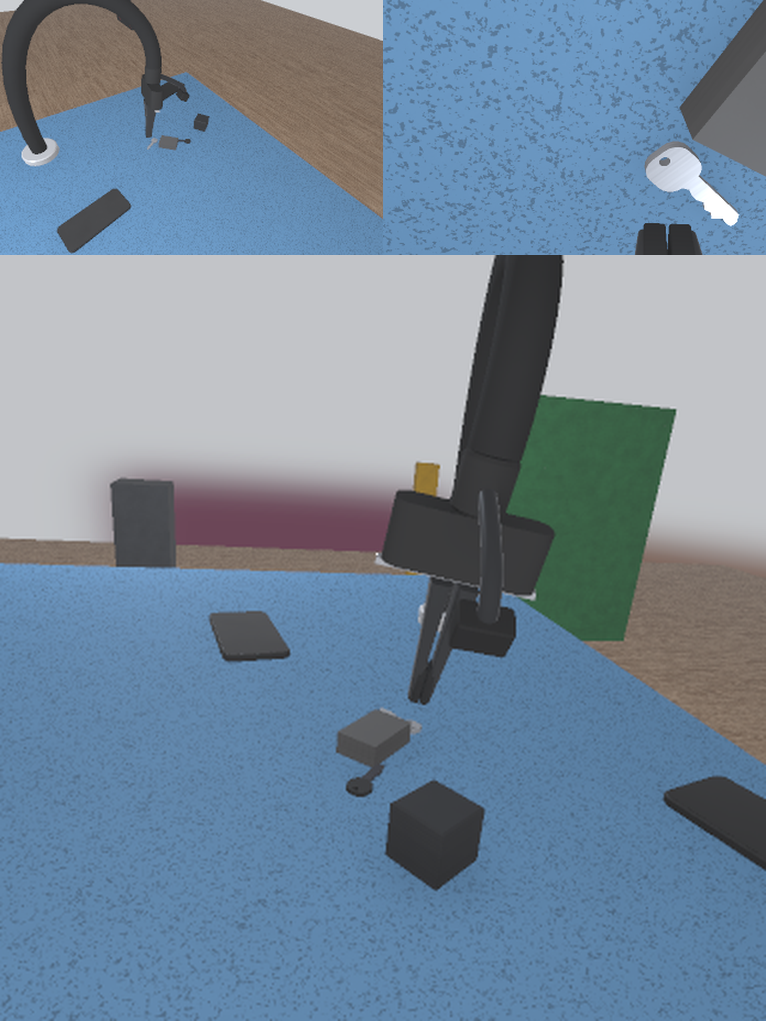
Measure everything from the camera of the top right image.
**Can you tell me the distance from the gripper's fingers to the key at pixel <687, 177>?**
1.0 inches.

